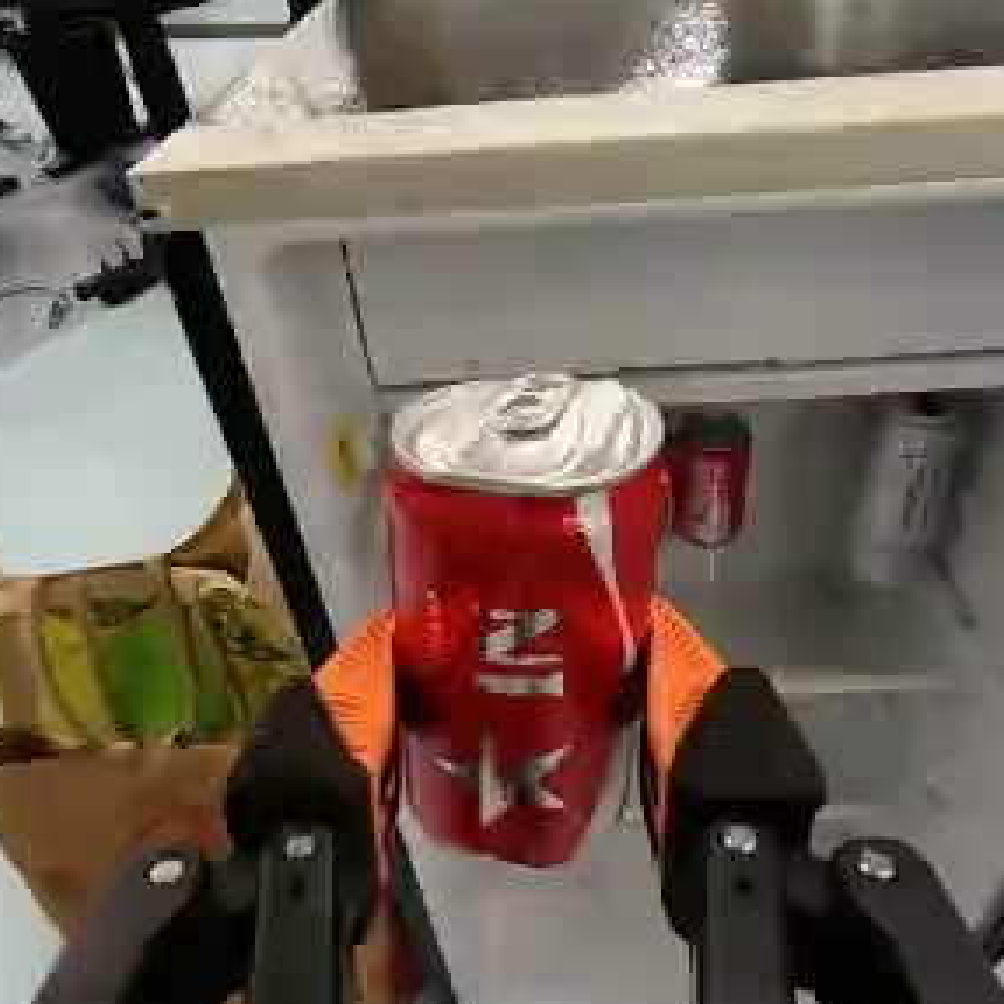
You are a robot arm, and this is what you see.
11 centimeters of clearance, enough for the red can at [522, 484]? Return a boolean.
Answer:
true
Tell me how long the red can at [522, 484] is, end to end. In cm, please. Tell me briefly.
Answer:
Estimated 11.5 centimeters.
